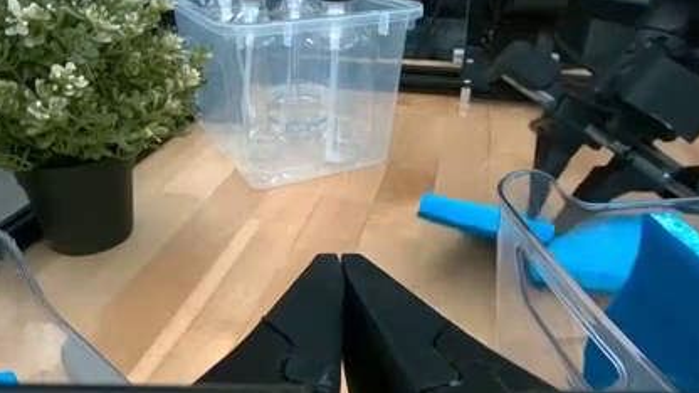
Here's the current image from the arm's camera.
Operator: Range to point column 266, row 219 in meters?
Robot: 0.445
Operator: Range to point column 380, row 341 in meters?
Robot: 0.074
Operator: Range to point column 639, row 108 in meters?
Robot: 0.345
